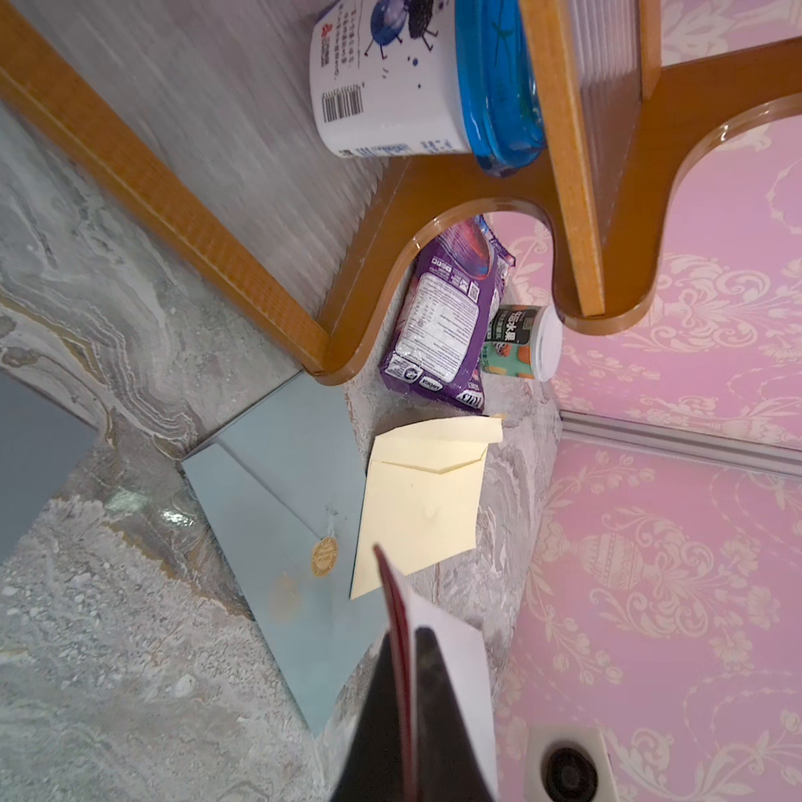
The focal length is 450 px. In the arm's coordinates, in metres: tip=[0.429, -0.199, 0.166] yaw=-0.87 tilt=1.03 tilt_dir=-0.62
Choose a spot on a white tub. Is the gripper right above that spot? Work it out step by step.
White tub: pixel (385, 89)
Going straight down, the gripper lands at: (75, 481)
Offset right in the picture ≈ 0.113 m
Offset up in the picture ≈ 0.144 m
Picture right, in the arm's axes = (cos(yaw), sin(yaw)) = (cos(-0.87), sin(-0.87)) = (0.645, -0.764)
Picture up, in the arm's axes = (-sin(yaw), cos(yaw)) = (0.764, 0.645)
Move = offset right · picture right + offset up · picture up = 0.113 · (0.645, -0.764) + 0.144 · (0.764, 0.645) = (0.183, 0.007) m
New position = tip + move = (0.429, -0.199) + (0.183, 0.007) = (0.612, -0.192) m
Length of the move = √(0.183² + 0.007²) = 0.183 m
Lined up (within 0.02 m)? 0.183 ≥ 0.02, so no
